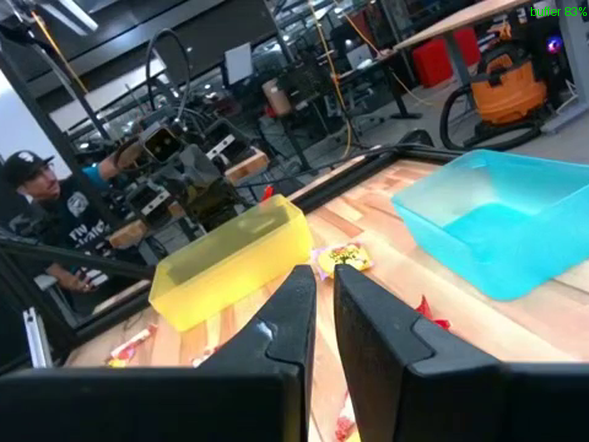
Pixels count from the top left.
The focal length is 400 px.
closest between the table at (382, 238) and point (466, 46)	The table at (382, 238).
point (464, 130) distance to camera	342 centimeters.
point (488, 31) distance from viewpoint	385 centimeters.
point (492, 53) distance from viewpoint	295 centimeters.
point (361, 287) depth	9 centimeters.
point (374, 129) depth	449 centimeters.
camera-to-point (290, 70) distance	405 centimeters.
